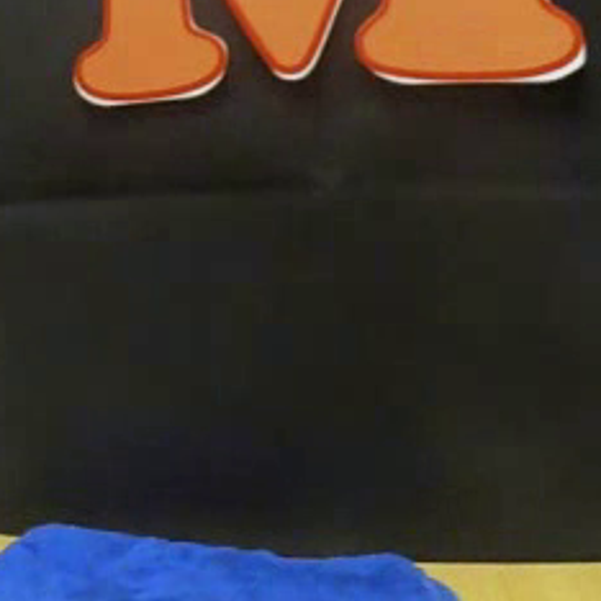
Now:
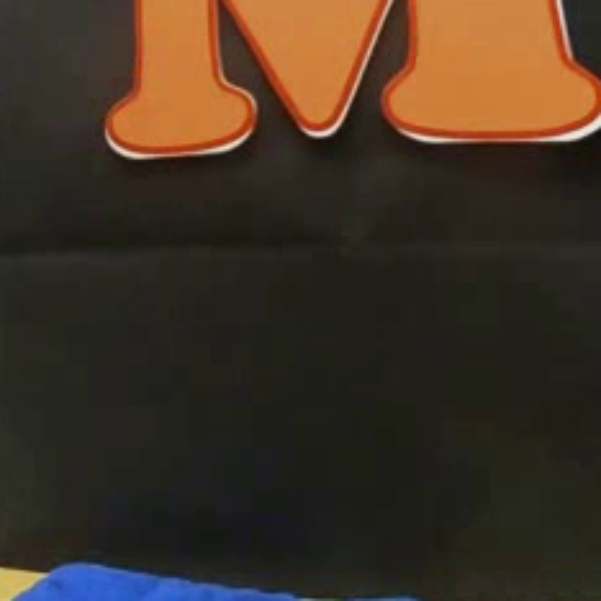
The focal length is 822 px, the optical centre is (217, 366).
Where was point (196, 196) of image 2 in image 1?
[168, 144]
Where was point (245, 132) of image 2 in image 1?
[216, 76]
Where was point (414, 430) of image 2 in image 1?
[393, 380]
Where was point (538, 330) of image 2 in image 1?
[518, 275]
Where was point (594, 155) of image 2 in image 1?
[573, 98]
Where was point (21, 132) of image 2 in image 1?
out of view
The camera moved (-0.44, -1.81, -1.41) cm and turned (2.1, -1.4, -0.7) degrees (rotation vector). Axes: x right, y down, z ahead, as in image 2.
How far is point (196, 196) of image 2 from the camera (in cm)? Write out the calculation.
In image 1: (168, 144)
Lens distortion: too large to triangulate
Depth ≈ 58.3 cm
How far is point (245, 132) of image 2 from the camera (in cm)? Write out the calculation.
In image 1: (216, 76)
Lens distortion: too large to triangulate
Depth ≈ 56.0 cm
